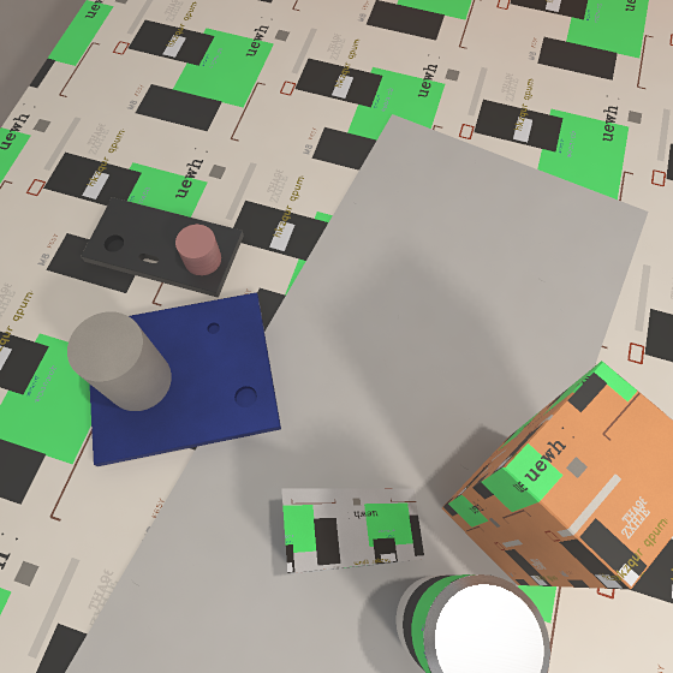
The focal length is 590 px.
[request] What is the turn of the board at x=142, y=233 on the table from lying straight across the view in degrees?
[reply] 16°
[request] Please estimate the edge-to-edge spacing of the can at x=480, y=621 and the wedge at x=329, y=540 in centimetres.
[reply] 1.1 cm
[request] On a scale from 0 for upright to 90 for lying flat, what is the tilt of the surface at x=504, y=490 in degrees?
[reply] 0°
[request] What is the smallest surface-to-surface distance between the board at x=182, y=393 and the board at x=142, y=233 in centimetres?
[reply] 0.6 cm
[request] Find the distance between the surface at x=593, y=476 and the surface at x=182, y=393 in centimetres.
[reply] 27.5 cm
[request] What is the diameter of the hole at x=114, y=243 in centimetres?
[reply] 1.5 cm
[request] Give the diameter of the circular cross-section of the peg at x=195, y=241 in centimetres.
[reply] 2.9 cm
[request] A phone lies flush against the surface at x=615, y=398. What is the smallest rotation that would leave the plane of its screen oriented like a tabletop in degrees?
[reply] 0°
